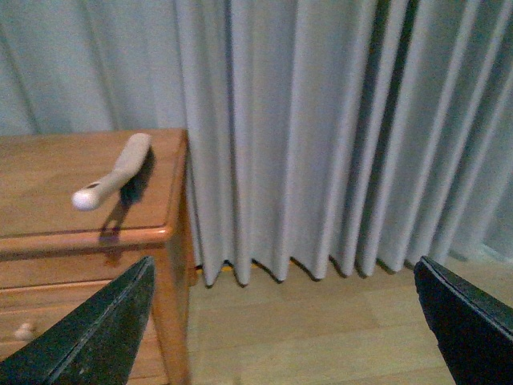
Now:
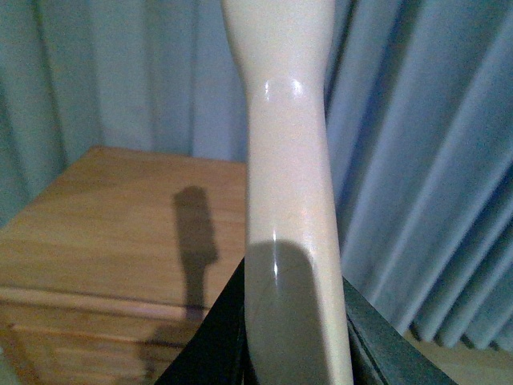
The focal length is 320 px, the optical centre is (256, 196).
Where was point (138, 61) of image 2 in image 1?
out of view
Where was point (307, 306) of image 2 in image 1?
moved
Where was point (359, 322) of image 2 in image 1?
on the gripper
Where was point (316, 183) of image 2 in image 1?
moved
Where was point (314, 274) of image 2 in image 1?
moved
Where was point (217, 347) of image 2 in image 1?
on the gripper
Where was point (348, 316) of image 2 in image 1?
on the gripper
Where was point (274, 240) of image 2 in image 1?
moved
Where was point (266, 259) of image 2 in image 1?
moved
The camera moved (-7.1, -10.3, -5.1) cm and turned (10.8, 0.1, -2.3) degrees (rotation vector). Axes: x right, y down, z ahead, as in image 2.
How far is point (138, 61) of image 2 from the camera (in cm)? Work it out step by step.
In image 1: out of view, so can't triangulate
Depth by eye ≈ 61.1 cm
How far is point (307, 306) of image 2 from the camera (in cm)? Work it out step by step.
In image 1: it moved, so can't triangulate
Depth by eye ≈ 6.8 cm
